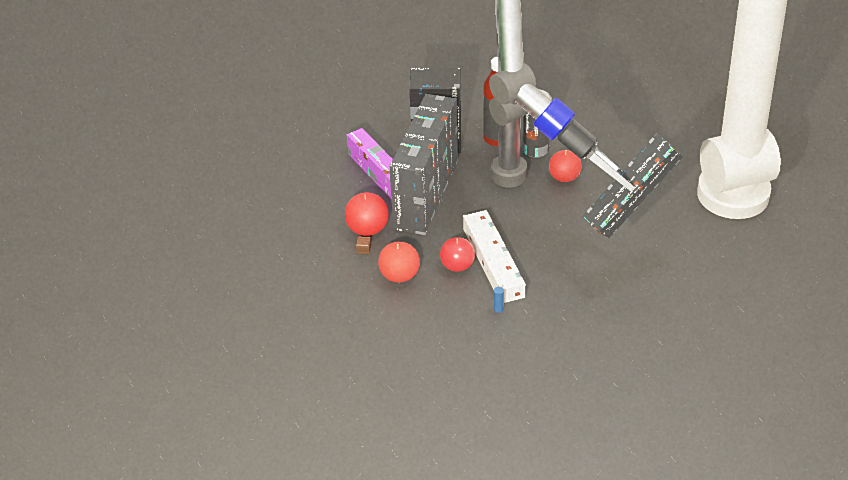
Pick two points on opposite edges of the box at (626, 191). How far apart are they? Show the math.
True span ~ 18.6 cm
Endpoints: (594, 227), (670, 144)
Span in pixels = sqrt((670 - 594)**2 + (227 - 144)**2) = 113 px
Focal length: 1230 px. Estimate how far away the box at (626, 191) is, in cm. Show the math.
Depth = focal length * true span / span in pixels = 1230 * 18.6 / 113 = 202.5 cm
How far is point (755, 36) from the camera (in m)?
2.052
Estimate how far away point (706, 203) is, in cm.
229.4
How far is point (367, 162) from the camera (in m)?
2.383
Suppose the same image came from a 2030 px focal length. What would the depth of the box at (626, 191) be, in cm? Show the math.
Depth = focal length * true span / span in pixels = 2030 * 18.6 / 113 = 334.1 cm
